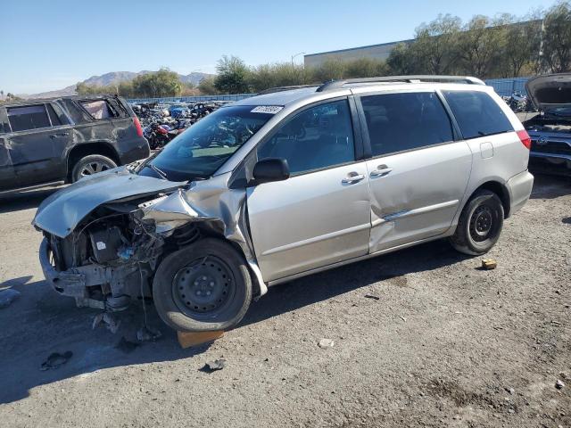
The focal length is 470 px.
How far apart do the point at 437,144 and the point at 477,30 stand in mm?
56958

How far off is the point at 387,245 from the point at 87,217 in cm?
258

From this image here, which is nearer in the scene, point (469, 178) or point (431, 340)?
point (431, 340)

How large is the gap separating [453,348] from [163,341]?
2.22m

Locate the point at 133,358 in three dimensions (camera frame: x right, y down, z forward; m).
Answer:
(-1.14, 1.08, 3.48)

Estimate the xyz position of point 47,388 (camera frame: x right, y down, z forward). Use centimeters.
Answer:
(-163, 119, 319)

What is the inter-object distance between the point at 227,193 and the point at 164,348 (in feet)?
4.26

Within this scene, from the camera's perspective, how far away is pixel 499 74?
178 ft

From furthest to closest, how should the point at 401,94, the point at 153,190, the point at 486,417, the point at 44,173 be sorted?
the point at 44,173 > the point at 401,94 > the point at 153,190 > the point at 486,417

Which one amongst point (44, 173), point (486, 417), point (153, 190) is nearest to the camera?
point (486, 417)

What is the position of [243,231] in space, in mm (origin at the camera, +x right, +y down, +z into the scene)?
(-322, 132, 3541)

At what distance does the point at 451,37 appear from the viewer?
181 feet

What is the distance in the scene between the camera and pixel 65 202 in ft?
11.6

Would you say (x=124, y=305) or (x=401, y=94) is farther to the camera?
(x=401, y=94)

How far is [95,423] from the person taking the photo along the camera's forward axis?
9.23ft

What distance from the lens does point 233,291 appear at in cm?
362

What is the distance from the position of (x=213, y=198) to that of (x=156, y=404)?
4.74ft

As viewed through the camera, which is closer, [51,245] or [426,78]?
[51,245]

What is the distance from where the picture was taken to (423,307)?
4.07m

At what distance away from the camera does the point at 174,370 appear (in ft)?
10.9

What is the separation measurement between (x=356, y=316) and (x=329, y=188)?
1.12 metres

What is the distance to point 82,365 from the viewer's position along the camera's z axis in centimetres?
344

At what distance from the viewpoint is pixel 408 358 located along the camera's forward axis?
3322 mm
